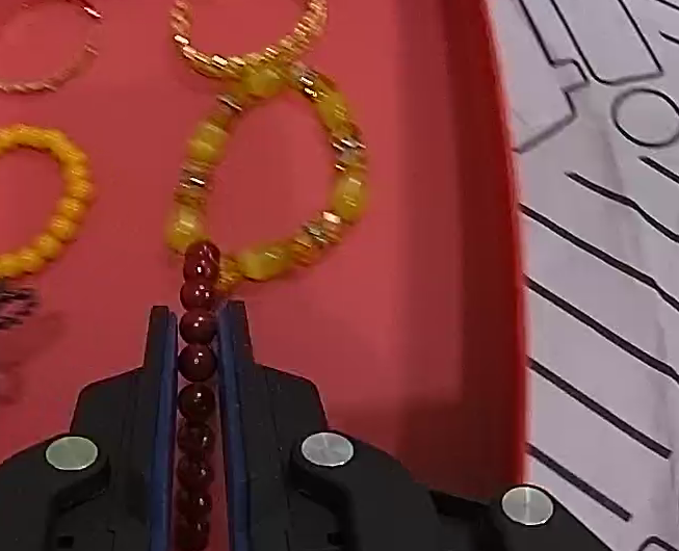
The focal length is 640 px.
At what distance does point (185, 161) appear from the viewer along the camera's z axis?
198mm

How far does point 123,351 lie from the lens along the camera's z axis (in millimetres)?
175

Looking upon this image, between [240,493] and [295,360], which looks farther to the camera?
[295,360]

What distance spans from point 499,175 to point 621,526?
0.308 feet

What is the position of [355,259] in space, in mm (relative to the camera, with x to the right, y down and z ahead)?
(4, -4, 182)

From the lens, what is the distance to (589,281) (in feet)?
0.563

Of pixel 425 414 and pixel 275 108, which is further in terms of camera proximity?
pixel 275 108

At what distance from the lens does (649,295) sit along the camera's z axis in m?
0.168

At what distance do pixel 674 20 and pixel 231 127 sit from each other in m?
0.170

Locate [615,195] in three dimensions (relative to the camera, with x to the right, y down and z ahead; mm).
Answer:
(83, -20, 180)

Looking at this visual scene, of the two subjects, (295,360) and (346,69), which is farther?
(346,69)

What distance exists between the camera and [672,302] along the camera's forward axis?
0.166m

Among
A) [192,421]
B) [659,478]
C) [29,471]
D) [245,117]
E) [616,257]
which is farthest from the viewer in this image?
[245,117]

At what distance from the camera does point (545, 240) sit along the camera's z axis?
7.03 inches

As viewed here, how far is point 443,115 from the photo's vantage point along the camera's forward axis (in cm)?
19.8

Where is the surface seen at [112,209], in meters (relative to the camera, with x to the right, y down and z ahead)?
(-0.072, -0.020, 0.197)

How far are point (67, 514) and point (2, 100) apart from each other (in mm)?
210

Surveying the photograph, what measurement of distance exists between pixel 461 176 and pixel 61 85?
153 mm

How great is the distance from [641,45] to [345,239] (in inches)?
5.05

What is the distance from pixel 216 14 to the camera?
228 mm

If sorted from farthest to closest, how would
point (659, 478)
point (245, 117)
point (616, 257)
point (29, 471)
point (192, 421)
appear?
point (245, 117)
point (616, 257)
point (659, 478)
point (192, 421)
point (29, 471)

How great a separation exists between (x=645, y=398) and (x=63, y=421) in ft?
0.519

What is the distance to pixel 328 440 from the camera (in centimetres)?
8.2
